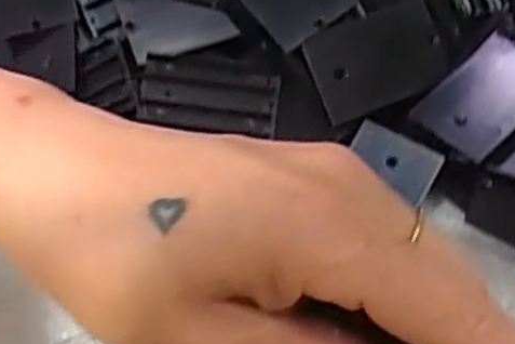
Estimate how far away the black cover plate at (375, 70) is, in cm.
31.1
